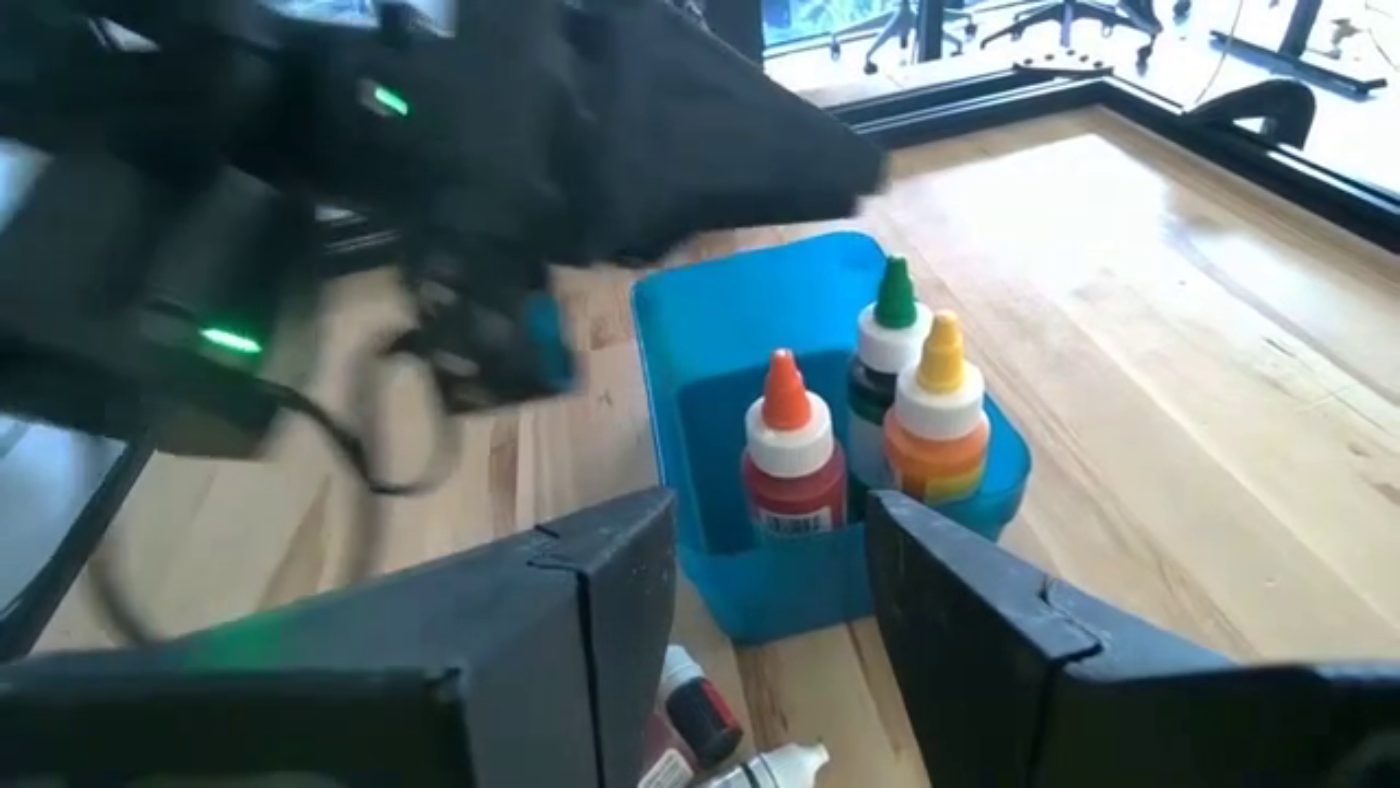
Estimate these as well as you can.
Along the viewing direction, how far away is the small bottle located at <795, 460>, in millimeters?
221 millimeters from the camera.
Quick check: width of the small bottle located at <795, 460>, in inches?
It's about 1.1 inches across.
